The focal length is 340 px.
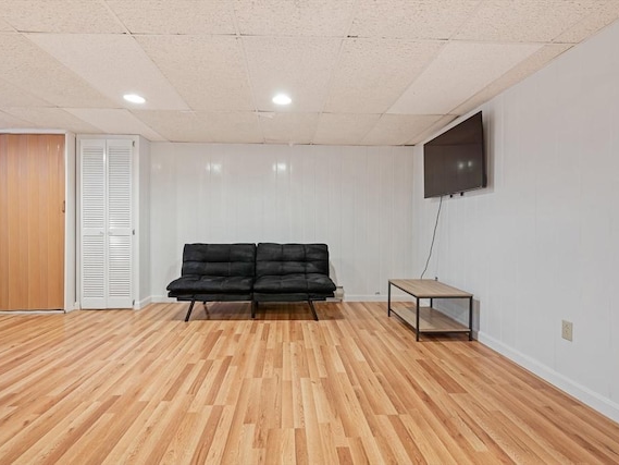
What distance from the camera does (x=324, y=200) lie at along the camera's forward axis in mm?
4899

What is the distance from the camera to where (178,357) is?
280 centimetres

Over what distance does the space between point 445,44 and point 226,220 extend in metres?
3.49

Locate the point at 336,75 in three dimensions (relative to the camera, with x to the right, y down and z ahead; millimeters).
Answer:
(206, -1201, 2612)

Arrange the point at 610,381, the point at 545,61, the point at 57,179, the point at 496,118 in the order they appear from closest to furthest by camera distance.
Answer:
the point at 610,381
the point at 545,61
the point at 496,118
the point at 57,179

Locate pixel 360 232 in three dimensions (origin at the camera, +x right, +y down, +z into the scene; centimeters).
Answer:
(73, 0, 493)

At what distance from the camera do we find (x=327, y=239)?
4.90 m

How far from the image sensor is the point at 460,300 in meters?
3.61

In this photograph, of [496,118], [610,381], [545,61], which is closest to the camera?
[610,381]

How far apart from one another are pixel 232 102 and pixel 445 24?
6.38 ft

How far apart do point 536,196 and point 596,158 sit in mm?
506

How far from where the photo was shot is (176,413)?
1.95 meters

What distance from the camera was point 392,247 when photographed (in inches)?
196

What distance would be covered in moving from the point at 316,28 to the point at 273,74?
662mm

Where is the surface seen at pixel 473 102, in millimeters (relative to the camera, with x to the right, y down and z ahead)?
(1534, -1212, 3228)

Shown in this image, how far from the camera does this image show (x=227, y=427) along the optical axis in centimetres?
183

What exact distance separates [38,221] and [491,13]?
4987mm

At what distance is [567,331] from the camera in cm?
229

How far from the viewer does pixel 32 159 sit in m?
4.09

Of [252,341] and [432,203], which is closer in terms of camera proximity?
[252,341]

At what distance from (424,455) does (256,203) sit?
377 centimetres

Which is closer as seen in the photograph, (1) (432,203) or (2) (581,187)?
(2) (581,187)
